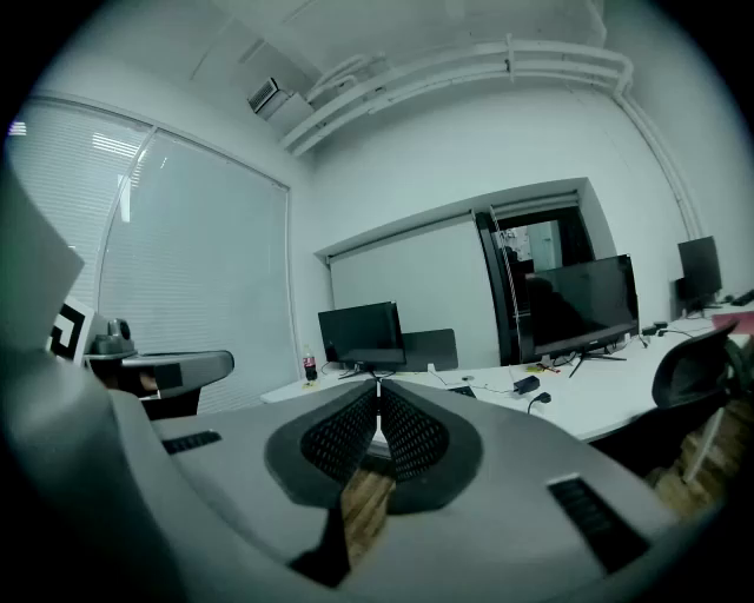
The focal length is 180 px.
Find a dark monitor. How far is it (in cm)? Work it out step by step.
Position in the image: (362, 333)
Endpoints: (357, 306), (366, 364)
Span in the image = sqrt((366 - 357)^2 + (364 - 306)^2) = 59 px
True span ≈ 38.1 cm
Depth = focal length * true span / span in the image = 180 * 38.1 / 59 = 116.2 cm
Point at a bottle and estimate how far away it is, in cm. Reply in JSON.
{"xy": [310, 365], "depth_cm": 117.3}
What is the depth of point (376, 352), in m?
1.06
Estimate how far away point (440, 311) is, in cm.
120.9
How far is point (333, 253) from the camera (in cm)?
163.9
